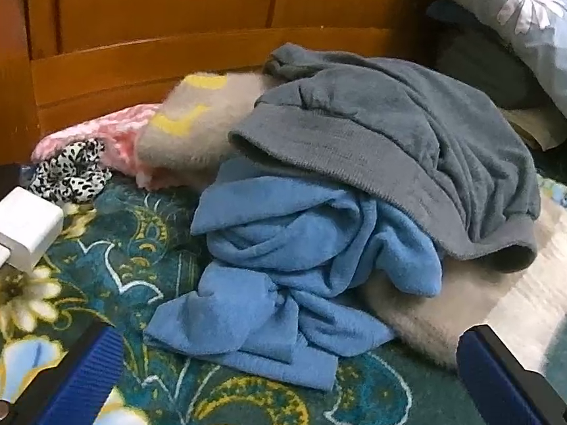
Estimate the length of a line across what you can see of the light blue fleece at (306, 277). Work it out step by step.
Physical span ≈ 11.4 cm
Endpoints: (264, 376), (345, 186)
Apparent span = sqrt((345 - 264)^2 + (376 - 186)^2) = 207 px
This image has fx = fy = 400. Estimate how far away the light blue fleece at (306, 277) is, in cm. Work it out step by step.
Distance = focal length * physical span / apparent span = 400 * 11.4 / 207 = 22.0 cm
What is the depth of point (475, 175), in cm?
27.1
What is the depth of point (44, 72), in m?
0.343
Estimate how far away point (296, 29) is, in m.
0.513
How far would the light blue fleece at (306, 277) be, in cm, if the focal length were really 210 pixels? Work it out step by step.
Distance = focal length * physical span / apparent span = 210 * 11.4 / 207 = 11.6 cm
